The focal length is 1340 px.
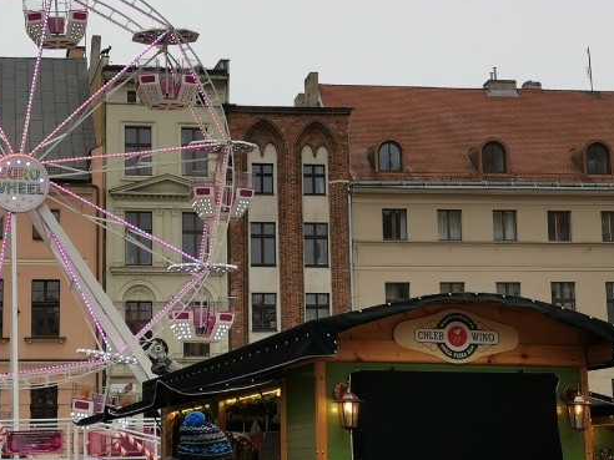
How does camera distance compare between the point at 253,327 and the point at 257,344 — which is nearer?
the point at 257,344

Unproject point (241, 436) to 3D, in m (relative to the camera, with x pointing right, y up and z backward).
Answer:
(-0.65, -2.07, -13.40)

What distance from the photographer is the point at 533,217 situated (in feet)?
165

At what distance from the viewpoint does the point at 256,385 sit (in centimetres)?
1205

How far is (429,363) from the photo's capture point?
11383 mm

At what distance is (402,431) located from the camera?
11.2 metres

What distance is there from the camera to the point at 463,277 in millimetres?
49199

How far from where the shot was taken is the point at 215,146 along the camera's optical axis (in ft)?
113

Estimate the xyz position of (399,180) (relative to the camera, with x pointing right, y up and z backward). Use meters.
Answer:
(3.41, 1.83, -49.67)

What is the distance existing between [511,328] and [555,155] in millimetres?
41469

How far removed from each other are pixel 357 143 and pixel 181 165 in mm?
7107

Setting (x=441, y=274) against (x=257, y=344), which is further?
(x=441, y=274)

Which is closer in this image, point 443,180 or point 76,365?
point 76,365

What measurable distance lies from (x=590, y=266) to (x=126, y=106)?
1805 centimetres

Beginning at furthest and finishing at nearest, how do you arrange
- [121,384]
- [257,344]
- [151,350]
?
[121,384] → [151,350] → [257,344]

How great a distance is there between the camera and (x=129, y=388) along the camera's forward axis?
41344 millimetres

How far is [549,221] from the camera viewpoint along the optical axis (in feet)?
165

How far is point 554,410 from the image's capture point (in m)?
11.8

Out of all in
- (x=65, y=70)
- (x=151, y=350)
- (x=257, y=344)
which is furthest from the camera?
(x=65, y=70)

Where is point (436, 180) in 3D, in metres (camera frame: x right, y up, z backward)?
(4.75, 1.84, -49.87)

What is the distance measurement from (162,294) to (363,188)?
8.26m

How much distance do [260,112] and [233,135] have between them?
1463 mm

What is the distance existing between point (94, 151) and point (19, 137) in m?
4.36
